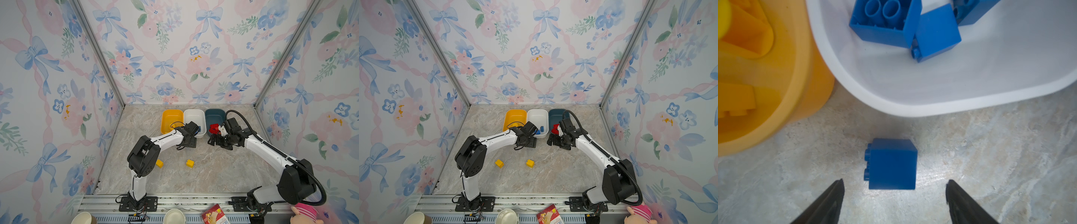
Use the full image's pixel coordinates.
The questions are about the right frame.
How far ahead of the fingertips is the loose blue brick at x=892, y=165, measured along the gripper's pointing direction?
12 mm
